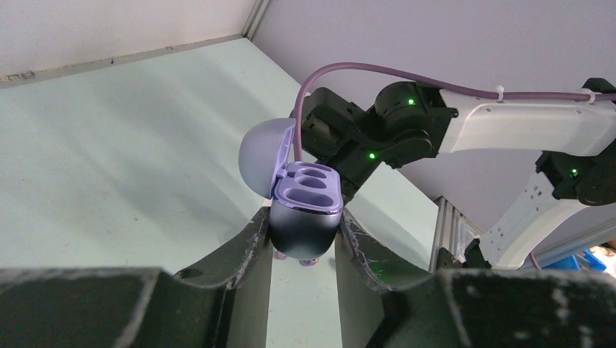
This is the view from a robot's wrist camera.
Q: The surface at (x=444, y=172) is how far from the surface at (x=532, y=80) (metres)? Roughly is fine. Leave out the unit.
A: 0.30
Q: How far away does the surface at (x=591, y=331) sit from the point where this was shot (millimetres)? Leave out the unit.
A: 31
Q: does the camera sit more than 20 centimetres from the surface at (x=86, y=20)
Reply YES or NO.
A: YES.
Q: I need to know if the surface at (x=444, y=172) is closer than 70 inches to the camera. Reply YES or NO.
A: YES.
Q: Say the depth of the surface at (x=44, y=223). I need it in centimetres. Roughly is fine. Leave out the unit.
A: 34
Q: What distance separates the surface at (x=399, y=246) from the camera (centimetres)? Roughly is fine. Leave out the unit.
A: 66
